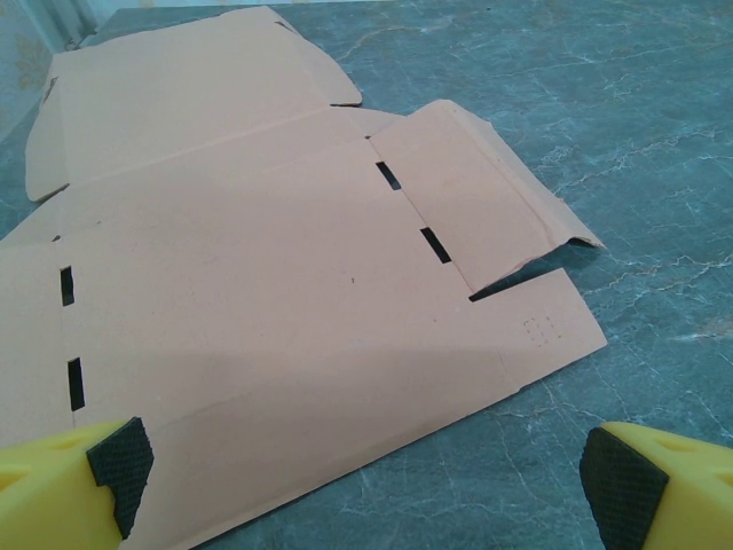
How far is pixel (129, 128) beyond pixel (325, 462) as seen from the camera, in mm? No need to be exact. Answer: 99 mm
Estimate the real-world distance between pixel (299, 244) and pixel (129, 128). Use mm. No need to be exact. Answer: 139 mm
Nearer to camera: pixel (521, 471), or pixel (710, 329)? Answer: pixel (521, 471)
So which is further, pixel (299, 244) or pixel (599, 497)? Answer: pixel (299, 244)
